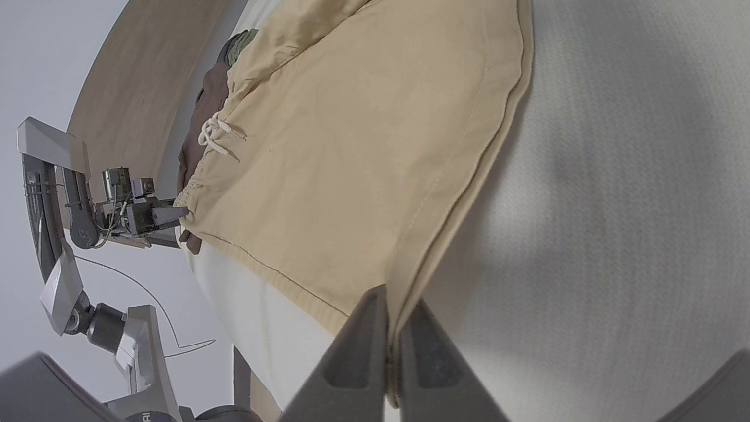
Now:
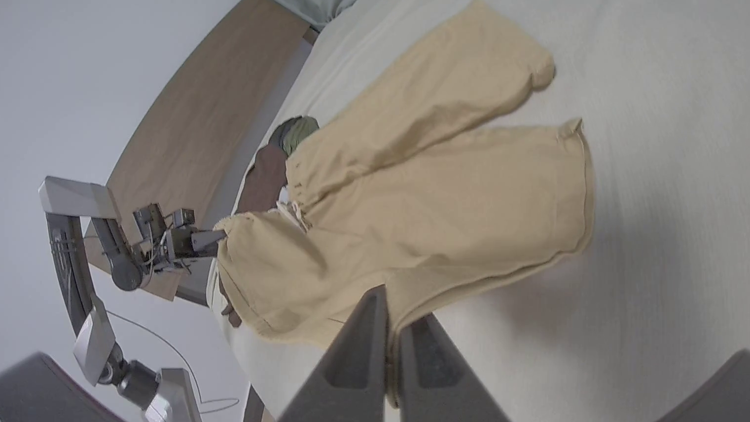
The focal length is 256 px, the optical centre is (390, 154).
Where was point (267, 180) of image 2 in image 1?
[213, 96]
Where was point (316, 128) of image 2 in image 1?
[257, 33]
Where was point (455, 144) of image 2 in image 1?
out of view
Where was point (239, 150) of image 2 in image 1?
[192, 83]
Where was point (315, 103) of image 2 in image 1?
[261, 15]
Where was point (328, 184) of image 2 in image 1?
[255, 69]
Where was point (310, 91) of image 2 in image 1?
[258, 7]
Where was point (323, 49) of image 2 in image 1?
out of view
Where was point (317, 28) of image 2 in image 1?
out of view
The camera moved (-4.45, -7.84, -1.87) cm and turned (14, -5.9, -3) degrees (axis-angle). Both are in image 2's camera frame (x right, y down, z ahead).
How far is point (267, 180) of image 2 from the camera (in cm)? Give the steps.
Match in image 1: (213, 96)
Lens distortion: too large to triangulate
Depth ≈ 55.7 cm
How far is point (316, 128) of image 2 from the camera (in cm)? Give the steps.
Match in image 1: (257, 33)
Lens distortion: too large to triangulate
Depth ≈ 57.9 cm
